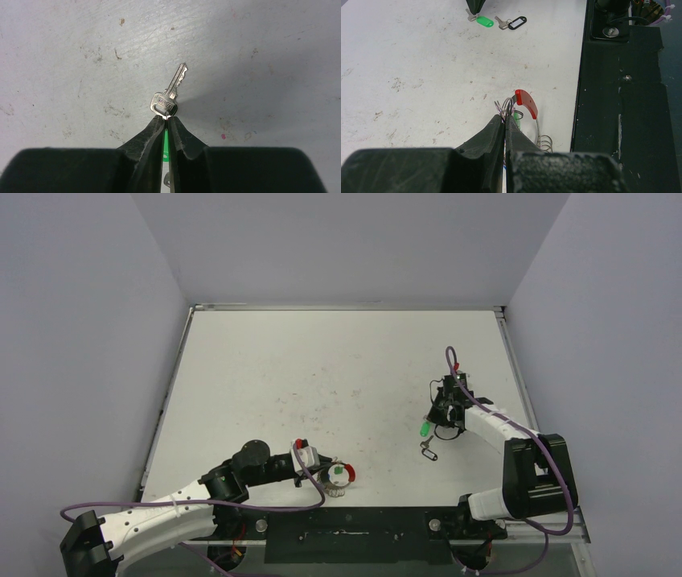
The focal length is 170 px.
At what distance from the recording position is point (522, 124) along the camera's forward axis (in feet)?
0.932

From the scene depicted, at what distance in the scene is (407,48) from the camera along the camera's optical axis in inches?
15.83

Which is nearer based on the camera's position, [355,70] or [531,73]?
[531,73]

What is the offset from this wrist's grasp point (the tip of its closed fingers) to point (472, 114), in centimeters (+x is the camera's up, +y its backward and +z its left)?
(-1.0, -15.4, 6.0)

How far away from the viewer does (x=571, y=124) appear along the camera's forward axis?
274 mm

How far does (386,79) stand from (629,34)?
50.4 centimetres

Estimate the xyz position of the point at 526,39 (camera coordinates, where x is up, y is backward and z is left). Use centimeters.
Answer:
(12.4, -36.8, -3.2)

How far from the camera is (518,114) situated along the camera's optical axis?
293mm

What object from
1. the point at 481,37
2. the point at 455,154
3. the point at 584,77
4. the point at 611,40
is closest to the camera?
the point at 455,154

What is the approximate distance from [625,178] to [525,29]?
32.3 cm

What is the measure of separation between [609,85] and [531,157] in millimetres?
313

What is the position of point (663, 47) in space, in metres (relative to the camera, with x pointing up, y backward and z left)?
(0.095, -0.317, -0.282)

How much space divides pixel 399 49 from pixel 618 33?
1.570 feet

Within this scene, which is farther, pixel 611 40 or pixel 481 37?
pixel 481 37

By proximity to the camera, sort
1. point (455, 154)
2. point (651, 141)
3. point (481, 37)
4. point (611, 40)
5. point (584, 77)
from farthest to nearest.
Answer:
point (481, 37), point (611, 40), point (584, 77), point (651, 141), point (455, 154)

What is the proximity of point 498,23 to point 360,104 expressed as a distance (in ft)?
1.098

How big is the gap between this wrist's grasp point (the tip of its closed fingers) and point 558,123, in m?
0.153

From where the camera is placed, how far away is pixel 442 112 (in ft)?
1.024

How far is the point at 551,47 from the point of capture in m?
0.350

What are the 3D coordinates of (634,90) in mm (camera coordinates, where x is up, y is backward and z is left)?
(15, -286, -205)

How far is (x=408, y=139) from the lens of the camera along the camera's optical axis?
0.974ft

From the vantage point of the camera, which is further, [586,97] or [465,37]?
[465,37]

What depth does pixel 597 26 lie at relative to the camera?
0.355 metres

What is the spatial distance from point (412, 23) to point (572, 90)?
0.431m

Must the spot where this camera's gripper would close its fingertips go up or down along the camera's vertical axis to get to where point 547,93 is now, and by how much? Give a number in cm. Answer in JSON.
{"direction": "up", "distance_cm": 2.6}

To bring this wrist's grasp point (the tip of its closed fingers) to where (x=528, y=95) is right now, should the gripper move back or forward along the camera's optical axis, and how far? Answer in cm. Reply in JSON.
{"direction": "forward", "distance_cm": 6.2}

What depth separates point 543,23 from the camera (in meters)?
0.384
